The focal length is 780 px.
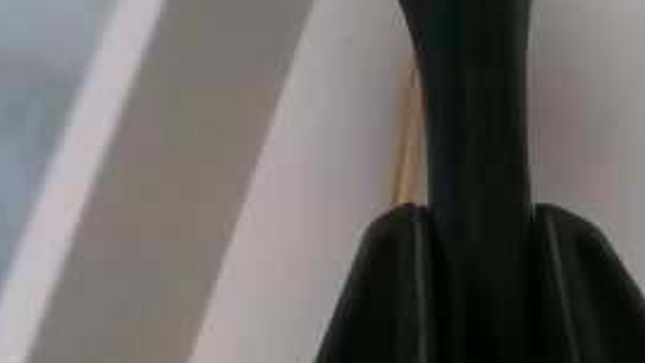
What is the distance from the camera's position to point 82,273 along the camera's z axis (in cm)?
31.2

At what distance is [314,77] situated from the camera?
44.2 cm

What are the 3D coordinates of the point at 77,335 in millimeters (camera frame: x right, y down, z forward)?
(-95, 61, 317)

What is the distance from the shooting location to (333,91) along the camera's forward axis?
44.0cm

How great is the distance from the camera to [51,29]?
1.690 ft

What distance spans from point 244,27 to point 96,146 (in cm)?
10.9

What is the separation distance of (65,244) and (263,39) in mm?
157

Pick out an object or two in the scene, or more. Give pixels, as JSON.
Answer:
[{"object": "black utensil", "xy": [452, 37]}]

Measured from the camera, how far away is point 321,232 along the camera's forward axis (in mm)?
422

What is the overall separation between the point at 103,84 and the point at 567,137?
241 millimetres

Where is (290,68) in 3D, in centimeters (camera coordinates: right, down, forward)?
(-1.6, -6.1, 44.1)

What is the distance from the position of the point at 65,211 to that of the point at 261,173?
142mm

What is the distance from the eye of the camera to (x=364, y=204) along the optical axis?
425mm

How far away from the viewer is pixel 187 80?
1.151 feet

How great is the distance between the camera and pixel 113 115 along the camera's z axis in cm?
31.2
